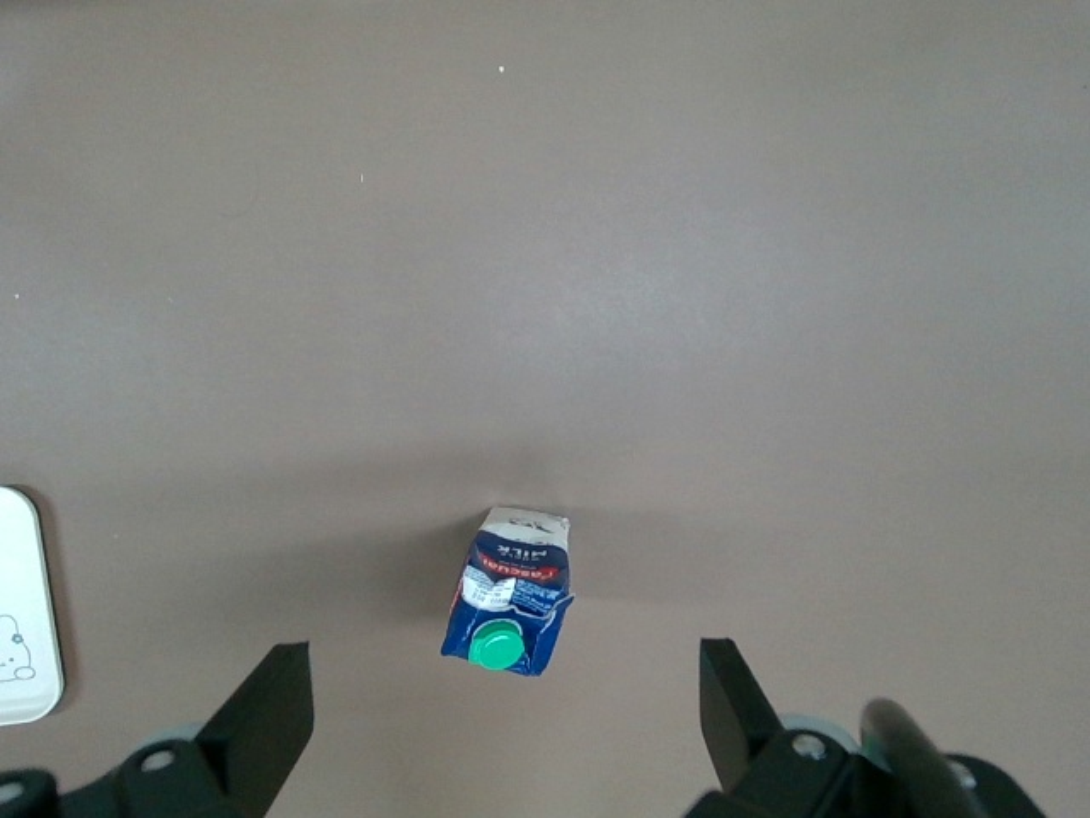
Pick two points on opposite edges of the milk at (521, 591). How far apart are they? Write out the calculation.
Real size ≈ 7.1 cm
Opposite edges: (461, 575), (569, 605)
Size in pixels = √((569 − 461)² + (605 − 575)²) = 112 px
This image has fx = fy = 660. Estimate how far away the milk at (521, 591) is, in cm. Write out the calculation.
Depth = focal length × real size / size in pixels = 660 × 7.1 / 112 = 41.8 cm
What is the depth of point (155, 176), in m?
0.578
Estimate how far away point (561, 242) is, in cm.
58.9
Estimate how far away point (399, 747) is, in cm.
62.4
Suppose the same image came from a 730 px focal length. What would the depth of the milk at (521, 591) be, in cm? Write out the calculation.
Depth = focal length × real size / size in pixels = 730 × 7.1 / 112 = 46.3 cm
